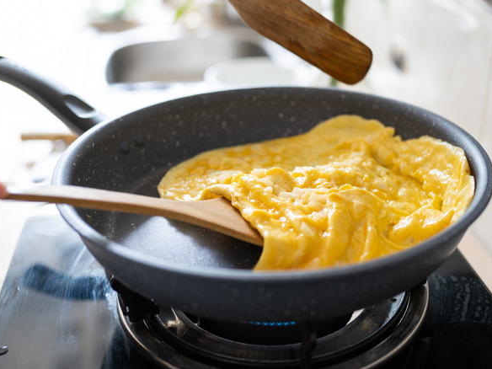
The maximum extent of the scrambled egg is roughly 22.0 cm.
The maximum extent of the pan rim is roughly 23.7 cm.
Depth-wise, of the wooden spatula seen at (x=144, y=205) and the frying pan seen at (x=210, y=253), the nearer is the wooden spatula.
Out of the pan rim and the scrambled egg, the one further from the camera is the scrambled egg.
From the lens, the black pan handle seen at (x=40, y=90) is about 63.3 cm away.
